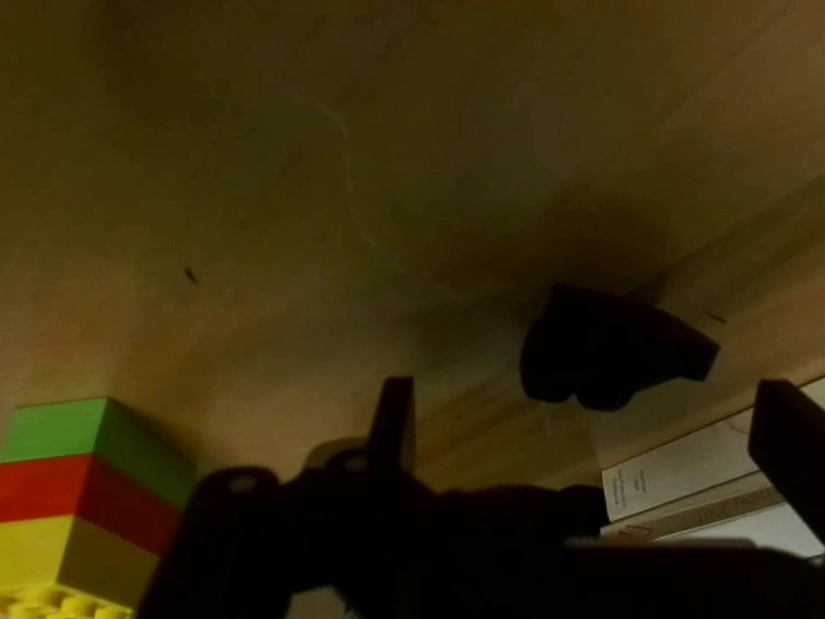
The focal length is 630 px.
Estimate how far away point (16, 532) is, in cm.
17.9
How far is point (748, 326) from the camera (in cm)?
19.3
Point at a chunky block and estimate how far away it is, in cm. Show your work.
Location: (72, 428)
Edge pixels: (11, 421), (189, 463)
Size in pixels = sqrt((189 - 11)^2 + (463 - 421)^2) = 183 px
Real size ≈ 6.0 cm
Depth = focal length * real size / size in pixels = 630 * 6.0 / 183 = 20.7 cm
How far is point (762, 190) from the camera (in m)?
0.145
